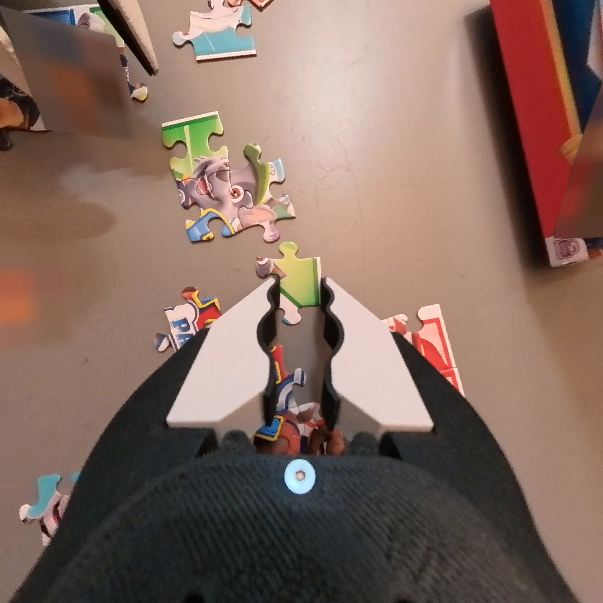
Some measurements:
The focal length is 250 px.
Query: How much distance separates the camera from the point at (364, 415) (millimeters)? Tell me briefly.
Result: About 65 millimetres from the camera.
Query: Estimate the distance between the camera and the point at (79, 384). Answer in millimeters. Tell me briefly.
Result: Roughly 153 millimetres.
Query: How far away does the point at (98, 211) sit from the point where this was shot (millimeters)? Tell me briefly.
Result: Approximately 157 millimetres.
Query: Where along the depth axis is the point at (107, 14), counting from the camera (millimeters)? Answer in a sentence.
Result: It's about 114 millimetres away.
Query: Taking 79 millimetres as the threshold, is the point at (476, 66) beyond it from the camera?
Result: Yes.
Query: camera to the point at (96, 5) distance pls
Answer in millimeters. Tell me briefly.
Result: 162 millimetres from the camera.
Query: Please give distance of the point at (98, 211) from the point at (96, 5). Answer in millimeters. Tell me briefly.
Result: About 134 millimetres apart.
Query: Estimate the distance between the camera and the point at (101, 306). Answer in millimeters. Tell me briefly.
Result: Approximately 155 millimetres.
